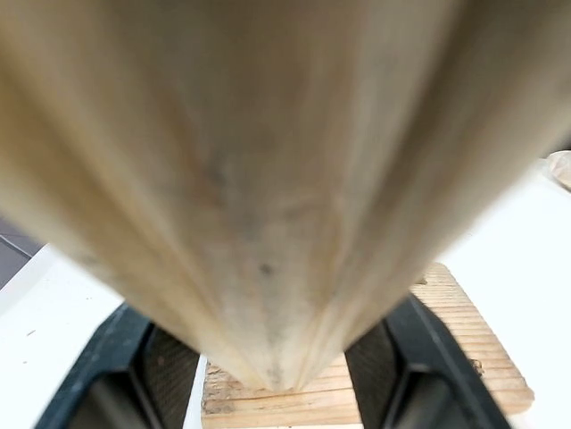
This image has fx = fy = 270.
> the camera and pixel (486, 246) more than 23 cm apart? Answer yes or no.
yes
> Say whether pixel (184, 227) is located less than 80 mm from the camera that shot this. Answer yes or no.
yes
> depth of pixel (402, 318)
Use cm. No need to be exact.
about 6 cm
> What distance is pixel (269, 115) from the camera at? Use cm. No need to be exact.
about 4 cm
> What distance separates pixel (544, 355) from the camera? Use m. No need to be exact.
about 0.24 m
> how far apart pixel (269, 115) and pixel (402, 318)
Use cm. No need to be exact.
about 5 cm
